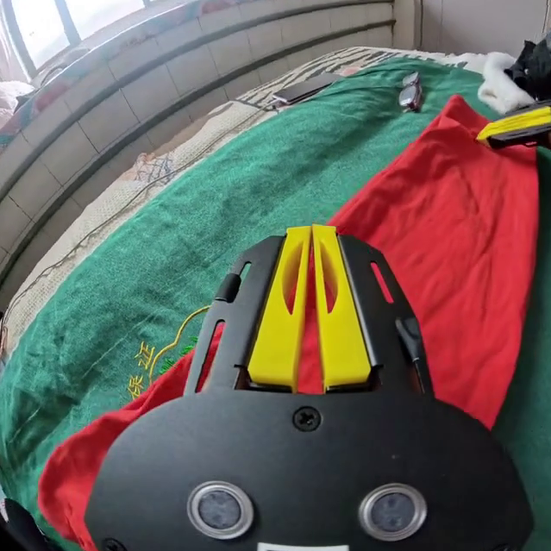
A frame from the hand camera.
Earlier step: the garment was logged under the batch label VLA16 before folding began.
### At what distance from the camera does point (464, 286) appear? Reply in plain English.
Approximately 17.3 cm.

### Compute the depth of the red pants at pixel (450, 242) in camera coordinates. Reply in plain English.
I'd estimate 19.3 cm.

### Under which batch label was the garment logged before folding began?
VLA16

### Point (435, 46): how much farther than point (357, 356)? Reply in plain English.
Looks like 102.0 cm.

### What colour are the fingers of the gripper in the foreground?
The gripper's fingers are yellow.

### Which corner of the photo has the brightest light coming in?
The top left

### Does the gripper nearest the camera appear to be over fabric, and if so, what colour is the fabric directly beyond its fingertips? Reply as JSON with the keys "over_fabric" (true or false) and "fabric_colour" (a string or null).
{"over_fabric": true, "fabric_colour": "red"}

